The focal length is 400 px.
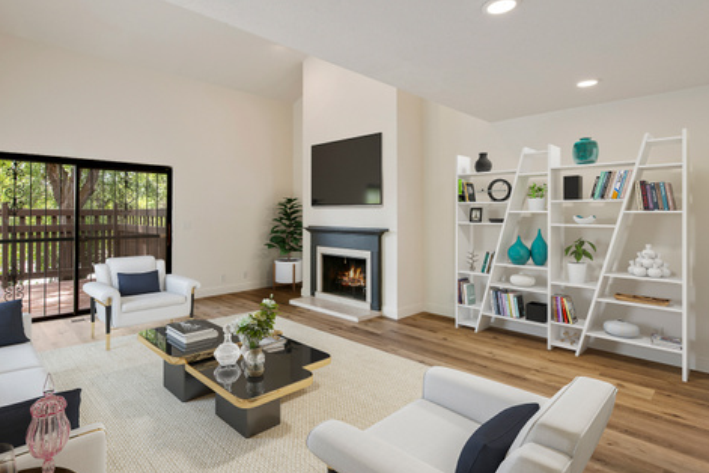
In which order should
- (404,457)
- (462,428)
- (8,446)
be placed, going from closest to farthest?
(8,446) < (404,457) < (462,428)

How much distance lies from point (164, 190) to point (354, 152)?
2.75m

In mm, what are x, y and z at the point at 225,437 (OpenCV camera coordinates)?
(-762, 1158, 2362)

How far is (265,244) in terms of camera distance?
678cm

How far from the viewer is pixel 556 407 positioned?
1.30 metres

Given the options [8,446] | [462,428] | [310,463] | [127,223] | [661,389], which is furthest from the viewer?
[127,223]

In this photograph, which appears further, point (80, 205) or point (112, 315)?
point (80, 205)

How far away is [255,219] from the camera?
661cm

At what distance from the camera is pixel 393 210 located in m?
4.99

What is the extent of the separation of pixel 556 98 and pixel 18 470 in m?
4.27

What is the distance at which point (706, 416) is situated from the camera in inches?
113

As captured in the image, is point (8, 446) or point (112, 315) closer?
point (8, 446)

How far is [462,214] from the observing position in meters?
4.80

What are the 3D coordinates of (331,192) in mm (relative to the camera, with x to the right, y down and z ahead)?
(-341, -645, 5661)

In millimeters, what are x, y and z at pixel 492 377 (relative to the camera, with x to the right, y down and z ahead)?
(1058, 1081, 3316)

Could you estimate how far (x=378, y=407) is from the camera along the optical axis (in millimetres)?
2774

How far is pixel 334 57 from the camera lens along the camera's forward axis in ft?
8.86

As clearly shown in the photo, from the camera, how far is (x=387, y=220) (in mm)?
5067

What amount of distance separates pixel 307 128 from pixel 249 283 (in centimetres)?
270

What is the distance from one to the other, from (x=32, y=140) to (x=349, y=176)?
3.81m

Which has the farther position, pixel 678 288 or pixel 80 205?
pixel 80 205

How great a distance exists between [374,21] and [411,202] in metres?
3.12

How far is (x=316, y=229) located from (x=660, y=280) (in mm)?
3773
